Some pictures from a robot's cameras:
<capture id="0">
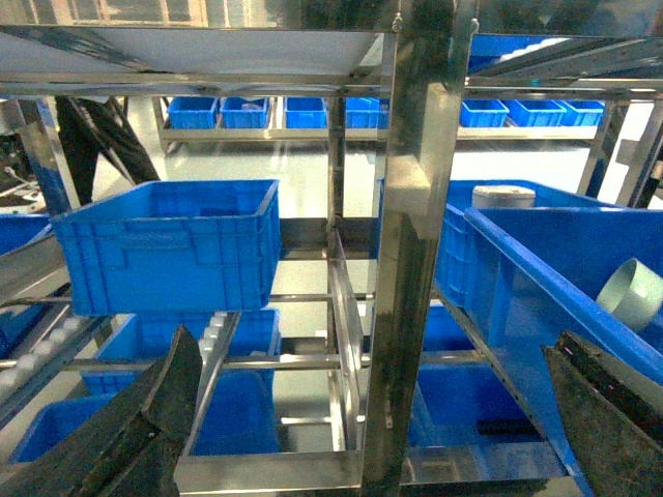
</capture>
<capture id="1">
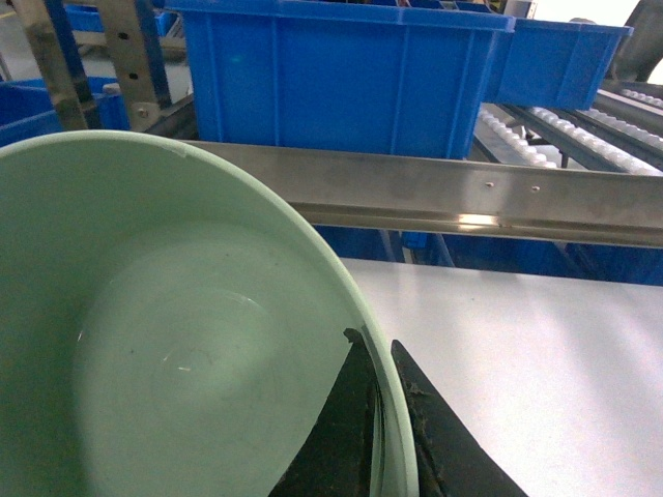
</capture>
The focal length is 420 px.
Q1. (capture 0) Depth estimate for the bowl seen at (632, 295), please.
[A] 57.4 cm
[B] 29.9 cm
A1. A

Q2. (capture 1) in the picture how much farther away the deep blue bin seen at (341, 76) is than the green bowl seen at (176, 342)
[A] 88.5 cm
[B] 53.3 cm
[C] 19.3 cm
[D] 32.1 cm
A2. D

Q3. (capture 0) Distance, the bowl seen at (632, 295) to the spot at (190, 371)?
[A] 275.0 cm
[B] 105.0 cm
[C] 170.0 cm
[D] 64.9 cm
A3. D

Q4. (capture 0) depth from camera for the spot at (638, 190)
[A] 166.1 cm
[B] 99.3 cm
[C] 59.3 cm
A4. B

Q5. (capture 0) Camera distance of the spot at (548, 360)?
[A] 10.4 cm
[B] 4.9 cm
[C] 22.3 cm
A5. A

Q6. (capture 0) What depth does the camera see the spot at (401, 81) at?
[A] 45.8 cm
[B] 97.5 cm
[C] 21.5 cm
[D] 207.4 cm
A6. C

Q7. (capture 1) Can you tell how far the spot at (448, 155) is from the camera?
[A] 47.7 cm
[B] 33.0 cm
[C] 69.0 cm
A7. A

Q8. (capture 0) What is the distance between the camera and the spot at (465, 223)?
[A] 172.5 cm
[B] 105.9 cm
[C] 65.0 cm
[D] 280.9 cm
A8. C

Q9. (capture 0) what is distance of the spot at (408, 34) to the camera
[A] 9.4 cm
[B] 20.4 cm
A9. B

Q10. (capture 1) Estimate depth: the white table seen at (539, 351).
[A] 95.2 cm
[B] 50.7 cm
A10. B

